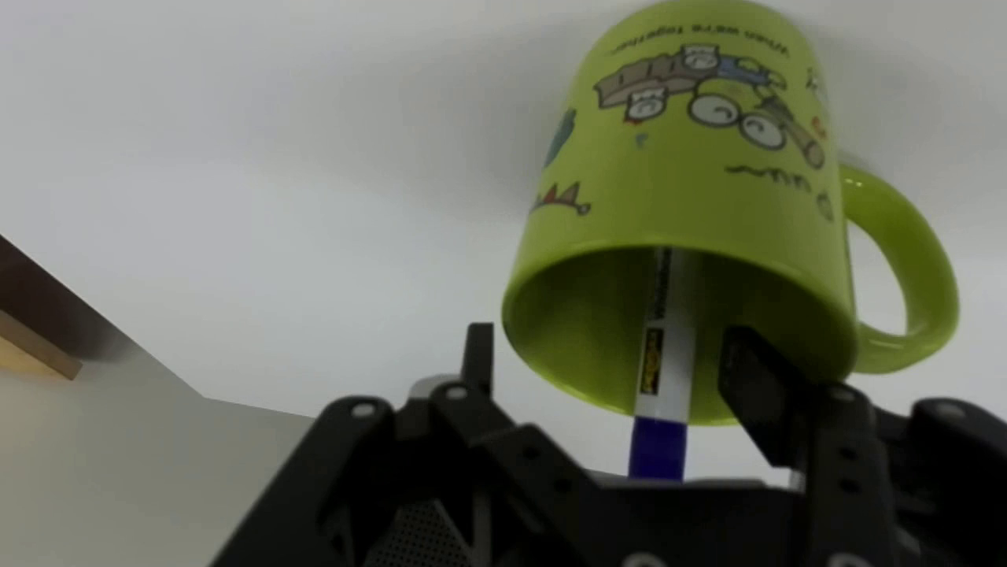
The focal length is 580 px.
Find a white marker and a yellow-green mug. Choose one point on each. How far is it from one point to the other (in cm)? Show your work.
White marker: pixel (673, 354), depth ≈ 16.1 cm
Yellow-green mug: pixel (693, 158), depth ≈ 12.2 cm
Offset across the image ≈ 4.7 cm
Depth offset = 16.1 − 12.2 = 3.9 cm
Total distance = √(offset across the image² + depth offset²) = √(4.7² + 3.9²) = 6.1 cm
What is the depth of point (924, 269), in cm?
18.6
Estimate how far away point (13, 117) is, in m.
0.30
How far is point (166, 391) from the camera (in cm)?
93.3
